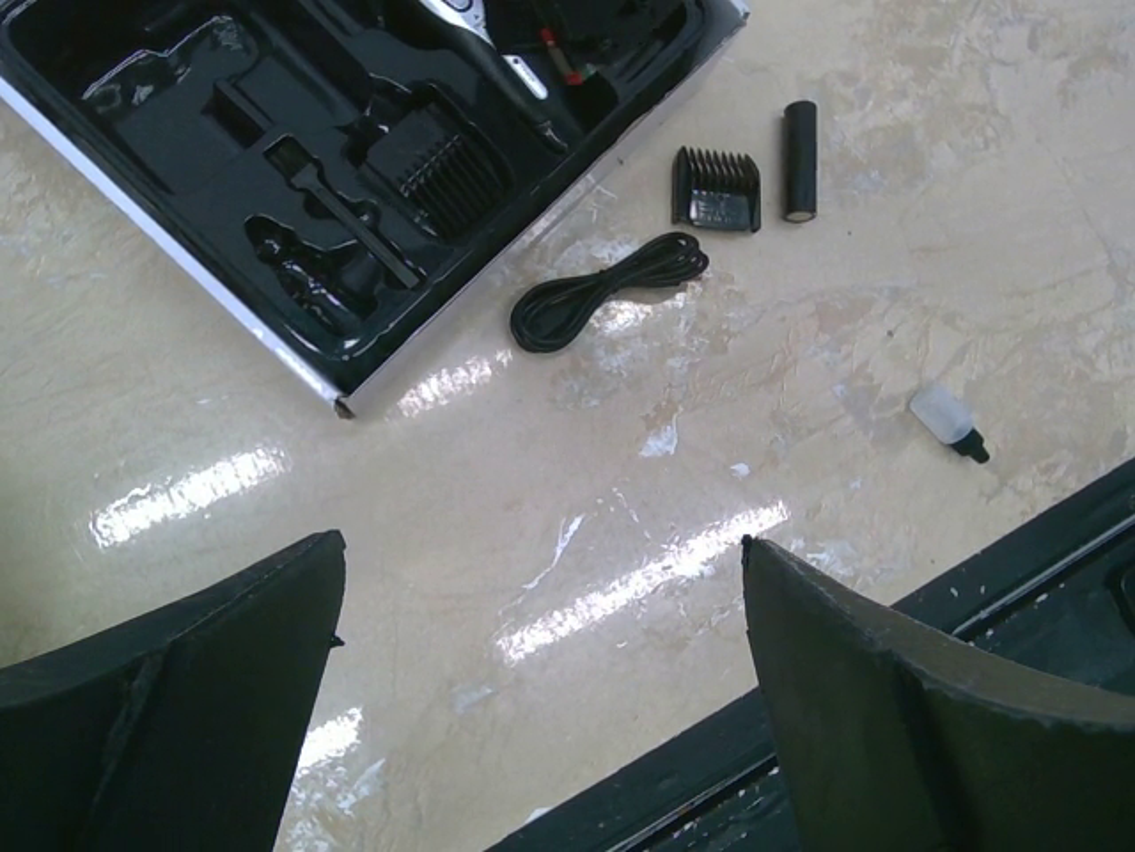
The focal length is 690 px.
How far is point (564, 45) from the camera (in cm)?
23.2
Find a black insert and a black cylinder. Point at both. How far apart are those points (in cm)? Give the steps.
Black insert: pixel (160, 107), depth ≈ 31.8 cm
Black cylinder: pixel (800, 160), depth ≈ 38.8 cm
Difference in the image plane ≈ 32.0 cm
Depth difference = 38.8 − 31.8 = 7.0 cm
Total distance = √(difference in the image plane² + depth difference²) = √(32.0² + 7.0²) = 32.8 cm
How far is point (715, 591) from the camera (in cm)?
36.8
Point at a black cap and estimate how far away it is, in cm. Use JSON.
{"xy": [967, 444], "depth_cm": 39.4}
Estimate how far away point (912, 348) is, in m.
0.407
